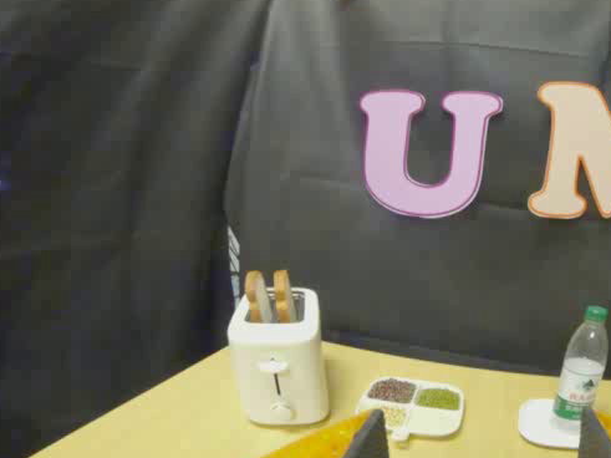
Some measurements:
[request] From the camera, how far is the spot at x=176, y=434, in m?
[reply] 0.515 metres
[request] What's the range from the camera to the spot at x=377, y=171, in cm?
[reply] 84.7 centimetres
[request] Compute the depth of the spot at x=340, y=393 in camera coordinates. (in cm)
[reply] 62.2 centimetres
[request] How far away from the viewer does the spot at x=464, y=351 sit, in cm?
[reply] 79.2 centimetres
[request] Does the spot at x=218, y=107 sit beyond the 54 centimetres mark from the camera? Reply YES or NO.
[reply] YES
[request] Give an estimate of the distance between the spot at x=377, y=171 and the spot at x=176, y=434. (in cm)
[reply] 68.0 centimetres
